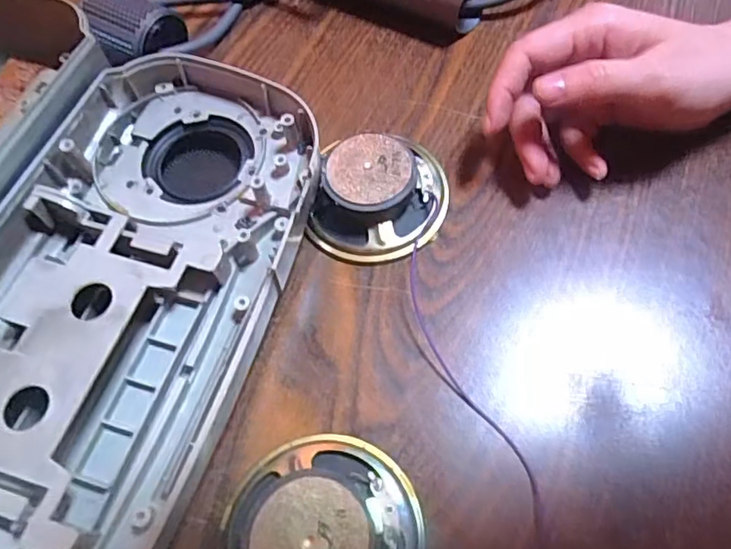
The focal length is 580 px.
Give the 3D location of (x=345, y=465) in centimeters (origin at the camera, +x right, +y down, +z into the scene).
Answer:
(-0.7, 7.2, 22.6)

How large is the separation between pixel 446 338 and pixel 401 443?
47mm

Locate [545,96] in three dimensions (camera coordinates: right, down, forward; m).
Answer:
(0.078, -0.077, 0.238)

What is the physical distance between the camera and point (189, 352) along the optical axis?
0.793ft

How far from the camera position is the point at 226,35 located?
0.340 m

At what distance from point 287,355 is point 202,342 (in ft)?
0.115

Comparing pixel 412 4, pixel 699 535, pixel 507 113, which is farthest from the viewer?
pixel 412 4

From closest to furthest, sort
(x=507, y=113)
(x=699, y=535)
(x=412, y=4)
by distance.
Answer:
(x=699, y=535) → (x=507, y=113) → (x=412, y=4)

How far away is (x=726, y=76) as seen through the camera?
0.237 metres

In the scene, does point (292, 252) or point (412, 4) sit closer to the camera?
point (292, 252)

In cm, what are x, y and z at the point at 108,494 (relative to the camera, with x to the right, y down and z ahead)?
(-9.1, 7.7, 22.0)

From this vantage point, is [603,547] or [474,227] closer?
[603,547]

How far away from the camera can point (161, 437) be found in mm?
232

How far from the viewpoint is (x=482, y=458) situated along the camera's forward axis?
22.8cm

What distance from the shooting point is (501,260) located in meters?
0.264

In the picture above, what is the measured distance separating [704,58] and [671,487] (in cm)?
17.9

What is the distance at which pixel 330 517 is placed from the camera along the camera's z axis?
202 mm

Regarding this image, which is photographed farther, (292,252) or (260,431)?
(292,252)

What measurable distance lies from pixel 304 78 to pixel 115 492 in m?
0.223

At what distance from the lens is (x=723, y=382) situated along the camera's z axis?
233 mm

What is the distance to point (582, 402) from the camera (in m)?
0.235
